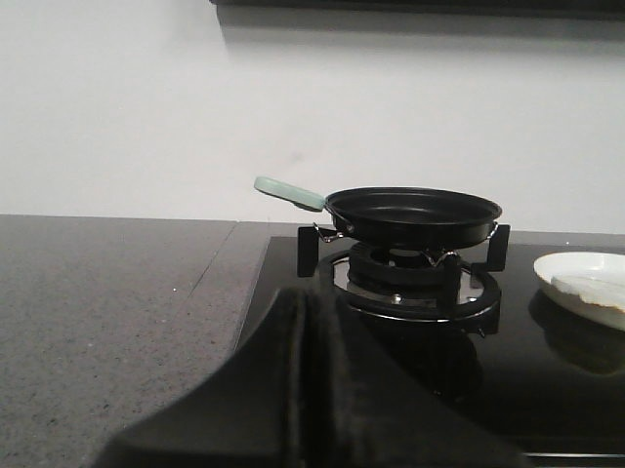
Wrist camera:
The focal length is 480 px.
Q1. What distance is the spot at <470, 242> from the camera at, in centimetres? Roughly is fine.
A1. 41

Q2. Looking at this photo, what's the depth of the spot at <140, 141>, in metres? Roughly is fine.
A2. 0.71

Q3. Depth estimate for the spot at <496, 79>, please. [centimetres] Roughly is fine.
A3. 70

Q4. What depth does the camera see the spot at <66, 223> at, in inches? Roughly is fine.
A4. 28

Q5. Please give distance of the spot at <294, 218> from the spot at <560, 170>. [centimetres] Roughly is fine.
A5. 41

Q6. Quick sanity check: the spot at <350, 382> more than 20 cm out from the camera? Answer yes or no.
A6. No.

